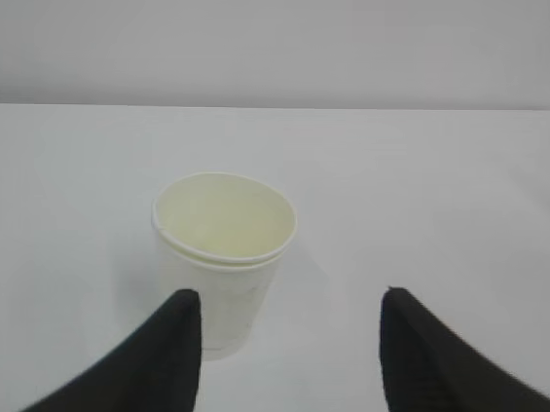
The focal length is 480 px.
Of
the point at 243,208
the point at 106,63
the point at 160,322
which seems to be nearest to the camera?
the point at 160,322

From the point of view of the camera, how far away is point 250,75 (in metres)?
0.535

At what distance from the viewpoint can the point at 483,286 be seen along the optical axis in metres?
0.358

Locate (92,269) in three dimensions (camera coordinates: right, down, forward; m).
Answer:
(-0.113, 0.039, 0.301)

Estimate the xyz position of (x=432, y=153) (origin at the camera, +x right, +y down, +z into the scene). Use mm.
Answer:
(174, -58, 526)

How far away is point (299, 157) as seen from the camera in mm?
462

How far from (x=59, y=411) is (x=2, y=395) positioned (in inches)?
7.64

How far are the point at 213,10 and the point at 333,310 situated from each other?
12.69 inches

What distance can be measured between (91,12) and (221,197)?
277 mm

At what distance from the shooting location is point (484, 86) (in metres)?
0.655

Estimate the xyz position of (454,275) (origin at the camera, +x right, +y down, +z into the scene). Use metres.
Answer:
(0.135, 0.052, 0.362)

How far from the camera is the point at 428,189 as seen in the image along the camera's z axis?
46.1 cm

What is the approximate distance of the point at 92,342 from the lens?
26.0 centimetres

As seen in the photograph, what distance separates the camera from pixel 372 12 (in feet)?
1.734

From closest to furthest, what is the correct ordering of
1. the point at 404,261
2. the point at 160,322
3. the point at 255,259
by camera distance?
the point at 160,322, the point at 255,259, the point at 404,261

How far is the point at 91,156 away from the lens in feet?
1.309

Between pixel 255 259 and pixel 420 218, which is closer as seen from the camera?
pixel 255 259

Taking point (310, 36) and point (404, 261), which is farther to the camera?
point (310, 36)

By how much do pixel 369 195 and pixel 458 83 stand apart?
0.303 m

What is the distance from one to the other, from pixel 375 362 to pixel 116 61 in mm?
373

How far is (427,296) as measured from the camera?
1.106ft

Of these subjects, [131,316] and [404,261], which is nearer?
[131,316]

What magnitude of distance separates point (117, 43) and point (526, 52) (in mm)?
521
